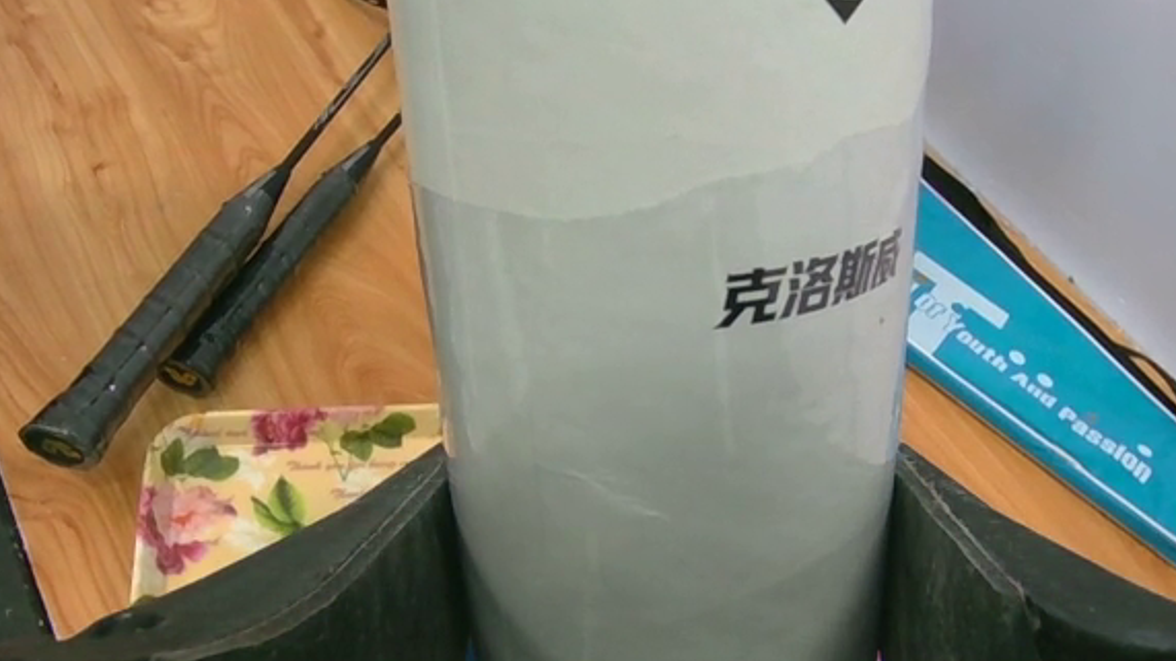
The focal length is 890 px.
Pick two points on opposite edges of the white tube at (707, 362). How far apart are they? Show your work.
True span ≈ 5.2 cm
Edge pixels: (441, 362), (901, 362)
Apparent span = 901 - 441 = 460 px
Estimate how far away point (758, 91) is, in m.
0.077
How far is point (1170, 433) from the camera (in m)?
0.606
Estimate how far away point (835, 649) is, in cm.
11.0
